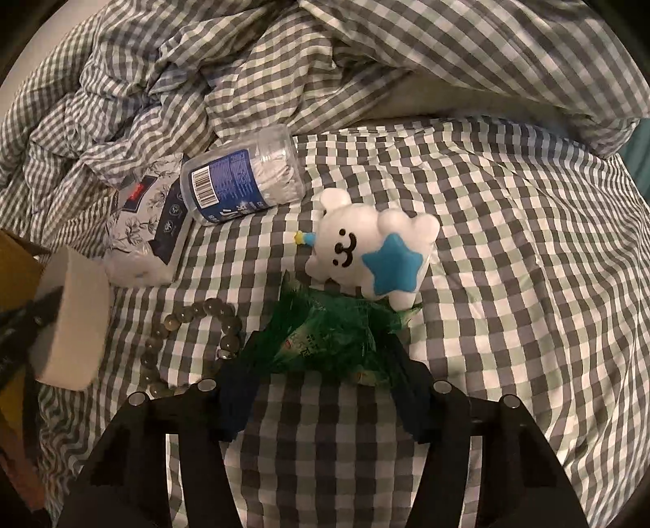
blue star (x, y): (397,265)
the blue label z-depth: 158 mm.
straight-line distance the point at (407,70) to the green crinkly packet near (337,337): 255 mm.
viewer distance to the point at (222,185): 157 mm.
